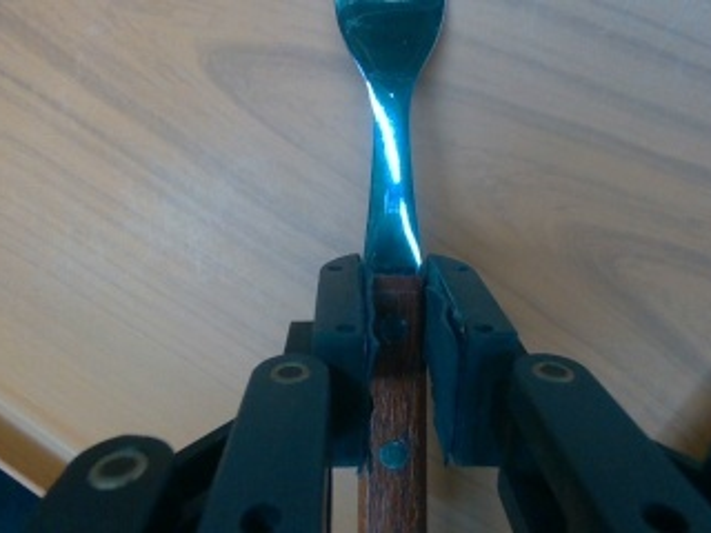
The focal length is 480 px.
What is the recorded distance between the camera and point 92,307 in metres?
0.153

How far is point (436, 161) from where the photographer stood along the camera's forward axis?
115mm

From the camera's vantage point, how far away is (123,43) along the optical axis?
0.132 meters

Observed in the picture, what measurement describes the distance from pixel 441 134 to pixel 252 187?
2.03 inches

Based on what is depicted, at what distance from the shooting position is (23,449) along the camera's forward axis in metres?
0.167

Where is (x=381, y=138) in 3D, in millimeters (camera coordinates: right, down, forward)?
(5, -25, 95)

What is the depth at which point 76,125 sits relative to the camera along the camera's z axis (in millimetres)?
141

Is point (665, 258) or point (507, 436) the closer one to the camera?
point (507, 436)

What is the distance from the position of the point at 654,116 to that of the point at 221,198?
10.6 centimetres

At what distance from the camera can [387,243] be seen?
95 mm

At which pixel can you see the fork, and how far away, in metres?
[392,143], 0.096 metres

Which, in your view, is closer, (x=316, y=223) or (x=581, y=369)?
(x=581, y=369)

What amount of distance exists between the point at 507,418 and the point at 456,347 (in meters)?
0.013

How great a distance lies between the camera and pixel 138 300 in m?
0.148

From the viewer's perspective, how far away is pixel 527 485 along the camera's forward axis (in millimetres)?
68

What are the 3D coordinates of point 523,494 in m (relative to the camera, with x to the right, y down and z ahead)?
(0.024, 0.032, 0.068)

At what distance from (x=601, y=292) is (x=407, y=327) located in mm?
50

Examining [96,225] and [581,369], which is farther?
[96,225]
